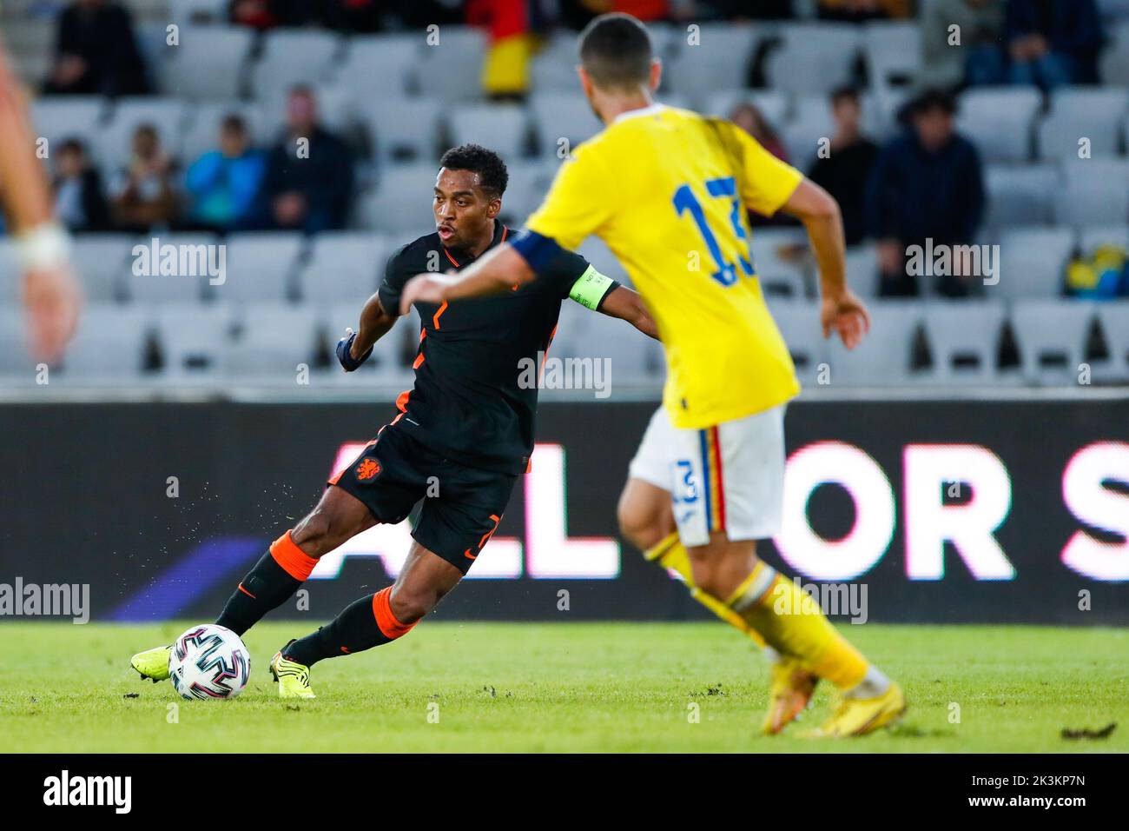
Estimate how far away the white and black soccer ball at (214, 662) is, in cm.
603.5
